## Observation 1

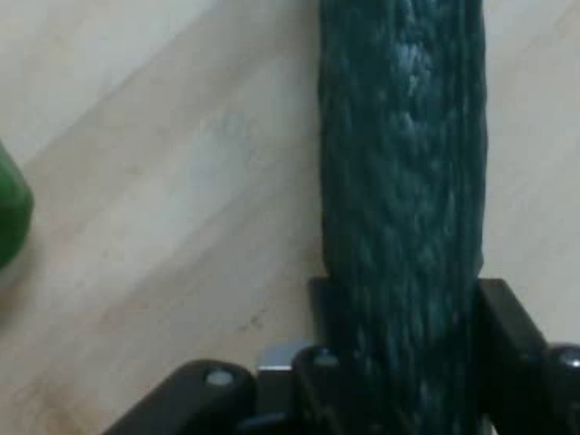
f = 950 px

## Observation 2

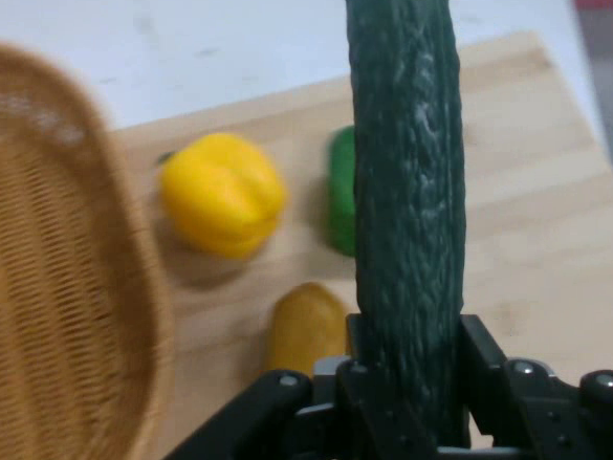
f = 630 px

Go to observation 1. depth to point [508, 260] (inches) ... 10.1
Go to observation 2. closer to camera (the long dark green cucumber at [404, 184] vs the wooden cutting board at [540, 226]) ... long dark green cucumber
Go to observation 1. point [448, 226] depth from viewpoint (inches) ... 6.7
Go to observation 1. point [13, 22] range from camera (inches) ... 10.9
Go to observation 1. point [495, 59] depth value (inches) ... 10.7
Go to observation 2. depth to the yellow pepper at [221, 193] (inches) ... 15.6
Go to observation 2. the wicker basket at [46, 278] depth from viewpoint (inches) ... 17.3
